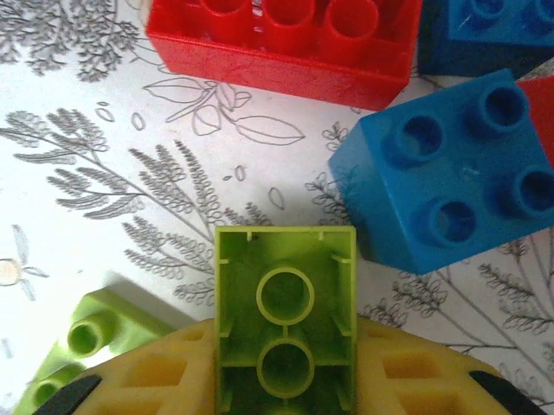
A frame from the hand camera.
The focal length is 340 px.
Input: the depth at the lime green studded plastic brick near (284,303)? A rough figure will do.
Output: about 84 millimetres
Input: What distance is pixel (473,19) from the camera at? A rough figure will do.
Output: about 84 millimetres
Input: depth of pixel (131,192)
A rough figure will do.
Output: about 99 millimetres
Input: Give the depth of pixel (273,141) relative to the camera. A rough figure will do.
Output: about 101 millimetres
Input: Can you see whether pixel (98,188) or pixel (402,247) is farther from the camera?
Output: pixel (98,188)
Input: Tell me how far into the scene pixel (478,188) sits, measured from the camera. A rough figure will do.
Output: about 62 millimetres
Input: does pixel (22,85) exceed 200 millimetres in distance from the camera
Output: no
